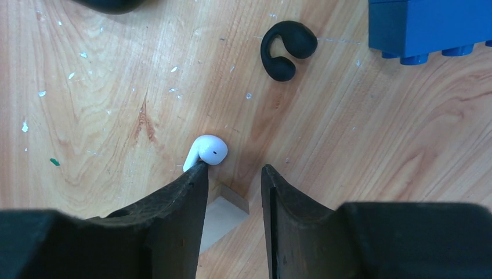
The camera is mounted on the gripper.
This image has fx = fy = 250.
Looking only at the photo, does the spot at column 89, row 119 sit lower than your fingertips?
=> no
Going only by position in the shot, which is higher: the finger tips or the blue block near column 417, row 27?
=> the blue block near column 417, row 27
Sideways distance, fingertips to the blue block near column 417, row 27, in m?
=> right: 0.07 m
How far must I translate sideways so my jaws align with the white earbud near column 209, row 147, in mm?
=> left: 13 mm
